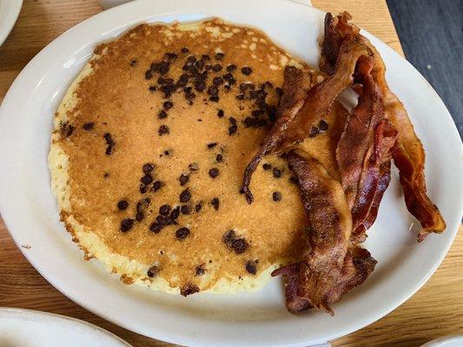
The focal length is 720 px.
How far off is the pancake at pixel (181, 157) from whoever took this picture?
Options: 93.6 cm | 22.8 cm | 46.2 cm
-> 46.2 cm
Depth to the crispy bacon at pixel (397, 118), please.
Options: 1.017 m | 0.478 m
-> 0.478 m
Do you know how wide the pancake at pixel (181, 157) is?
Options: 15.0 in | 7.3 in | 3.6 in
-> 7.3 in
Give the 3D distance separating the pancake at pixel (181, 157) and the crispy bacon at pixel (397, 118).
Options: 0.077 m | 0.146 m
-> 0.146 m
